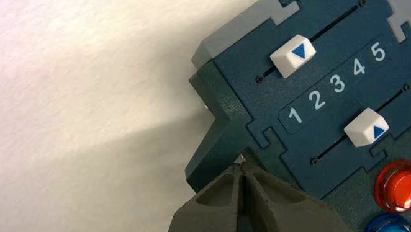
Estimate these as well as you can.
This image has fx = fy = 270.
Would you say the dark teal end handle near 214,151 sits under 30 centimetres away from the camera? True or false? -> true
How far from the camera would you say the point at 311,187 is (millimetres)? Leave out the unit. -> 143
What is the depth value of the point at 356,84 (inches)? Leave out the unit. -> 5.6
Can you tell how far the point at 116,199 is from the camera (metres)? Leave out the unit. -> 0.221
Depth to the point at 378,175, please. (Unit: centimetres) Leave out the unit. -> 14.7
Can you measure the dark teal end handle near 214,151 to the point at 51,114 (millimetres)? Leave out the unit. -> 142
